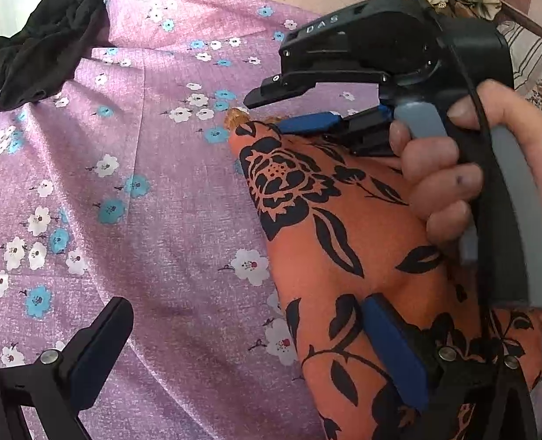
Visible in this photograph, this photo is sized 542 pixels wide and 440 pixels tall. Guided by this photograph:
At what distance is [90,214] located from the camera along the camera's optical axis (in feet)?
0.51

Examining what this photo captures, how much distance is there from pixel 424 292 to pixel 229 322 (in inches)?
3.86

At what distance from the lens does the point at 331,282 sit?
0.367ft

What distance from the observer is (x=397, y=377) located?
0.07m

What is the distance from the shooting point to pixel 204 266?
150 mm

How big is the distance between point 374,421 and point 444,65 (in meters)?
0.15

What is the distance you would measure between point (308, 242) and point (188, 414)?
9.6 centimetres

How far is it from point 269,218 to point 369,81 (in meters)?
0.10

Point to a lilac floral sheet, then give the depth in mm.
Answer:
[167,191], 179 mm

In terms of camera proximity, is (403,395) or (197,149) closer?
(403,395)

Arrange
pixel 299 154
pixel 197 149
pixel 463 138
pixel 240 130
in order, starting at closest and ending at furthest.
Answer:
pixel 463 138, pixel 299 154, pixel 240 130, pixel 197 149

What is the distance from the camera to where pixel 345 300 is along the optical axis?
106 millimetres

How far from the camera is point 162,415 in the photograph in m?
0.10

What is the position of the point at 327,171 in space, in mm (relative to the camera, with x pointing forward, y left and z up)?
(154, -33, 28)

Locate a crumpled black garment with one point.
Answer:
[40,46]

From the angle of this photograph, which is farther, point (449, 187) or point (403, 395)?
point (449, 187)

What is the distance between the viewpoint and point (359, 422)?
78mm

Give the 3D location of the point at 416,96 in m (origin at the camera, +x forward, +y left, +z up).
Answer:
(0.118, -0.079, 0.065)

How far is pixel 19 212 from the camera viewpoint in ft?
0.46
